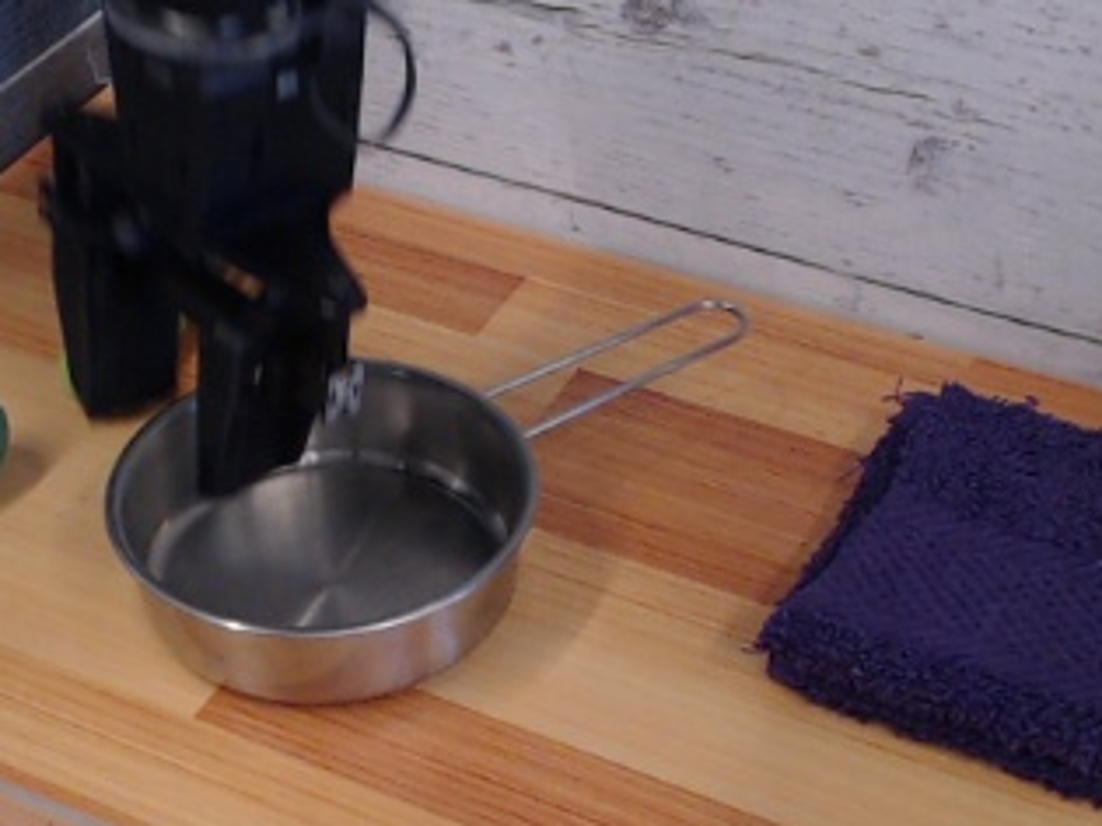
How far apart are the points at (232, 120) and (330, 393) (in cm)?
6.0
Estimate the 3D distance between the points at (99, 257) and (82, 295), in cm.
1.1
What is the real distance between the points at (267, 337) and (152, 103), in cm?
5.4
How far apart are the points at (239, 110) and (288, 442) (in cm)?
8.1
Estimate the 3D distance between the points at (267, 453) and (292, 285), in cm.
5.7
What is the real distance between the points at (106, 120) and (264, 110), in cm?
5.7
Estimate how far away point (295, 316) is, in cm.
45.7
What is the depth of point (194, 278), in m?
0.471
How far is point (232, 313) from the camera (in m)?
0.455
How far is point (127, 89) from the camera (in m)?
0.449
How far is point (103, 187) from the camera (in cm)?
48.4
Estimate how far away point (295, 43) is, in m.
0.443
